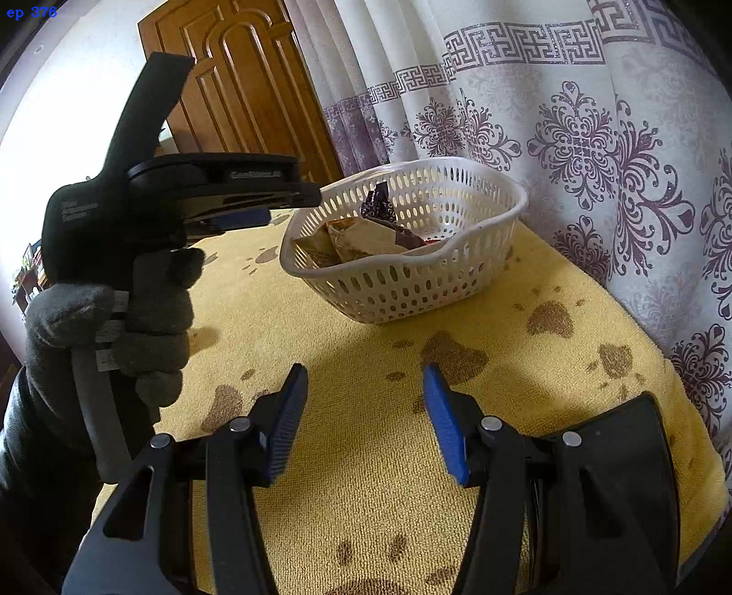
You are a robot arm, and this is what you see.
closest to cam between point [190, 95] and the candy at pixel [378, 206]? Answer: the candy at pixel [378, 206]
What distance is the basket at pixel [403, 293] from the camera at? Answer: 166 millimeters
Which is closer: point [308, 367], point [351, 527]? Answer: point [351, 527]
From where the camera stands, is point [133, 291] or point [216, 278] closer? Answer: point [133, 291]
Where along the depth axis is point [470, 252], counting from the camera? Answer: 146 millimeters
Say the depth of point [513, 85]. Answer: 194 millimeters
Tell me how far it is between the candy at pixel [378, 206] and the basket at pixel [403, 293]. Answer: 121 millimeters
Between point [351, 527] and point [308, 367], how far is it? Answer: 116 millimeters
